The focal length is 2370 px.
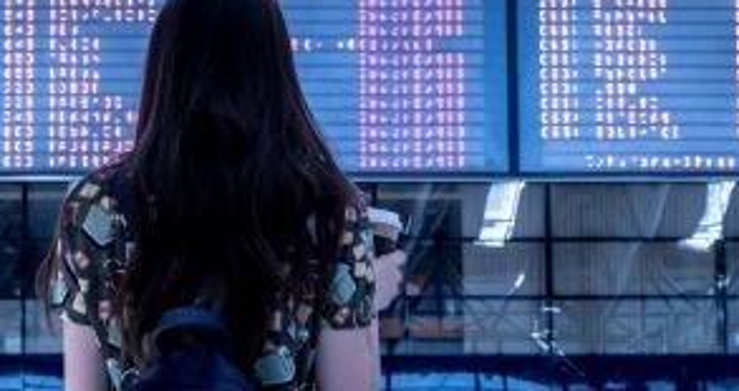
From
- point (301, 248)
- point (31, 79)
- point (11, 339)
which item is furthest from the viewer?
point (11, 339)

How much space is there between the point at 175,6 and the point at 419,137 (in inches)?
425

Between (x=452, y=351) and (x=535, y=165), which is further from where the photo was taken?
(x=452, y=351)

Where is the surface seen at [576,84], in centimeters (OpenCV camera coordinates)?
(119, -64, 1374)

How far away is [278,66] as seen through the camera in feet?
9.56

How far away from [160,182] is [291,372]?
0.90 feet

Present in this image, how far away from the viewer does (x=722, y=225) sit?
32.6 m

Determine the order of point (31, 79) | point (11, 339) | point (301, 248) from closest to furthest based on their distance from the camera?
point (301, 248)
point (31, 79)
point (11, 339)

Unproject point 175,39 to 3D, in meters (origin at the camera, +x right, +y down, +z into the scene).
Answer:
(-0.24, -0.19, 2.91)

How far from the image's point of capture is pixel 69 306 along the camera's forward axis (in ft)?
9.45

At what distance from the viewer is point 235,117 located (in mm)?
2847

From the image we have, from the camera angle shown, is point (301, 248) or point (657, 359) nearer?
point (301, 248)

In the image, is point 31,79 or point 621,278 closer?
point 31,79

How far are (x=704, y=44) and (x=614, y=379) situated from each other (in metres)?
18.6

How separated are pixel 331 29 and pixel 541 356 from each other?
18679mm

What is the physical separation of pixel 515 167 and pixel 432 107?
1.94ft

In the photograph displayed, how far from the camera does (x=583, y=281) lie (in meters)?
32.5

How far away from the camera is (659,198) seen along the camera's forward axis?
32.6 meters

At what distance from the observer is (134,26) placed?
1365 centimetres

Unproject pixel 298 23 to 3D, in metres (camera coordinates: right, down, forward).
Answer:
(-0.41, -0.99, 13.66)

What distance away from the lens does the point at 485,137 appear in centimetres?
1374

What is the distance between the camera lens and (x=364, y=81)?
44.8 feet

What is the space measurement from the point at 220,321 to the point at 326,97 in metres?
11.0
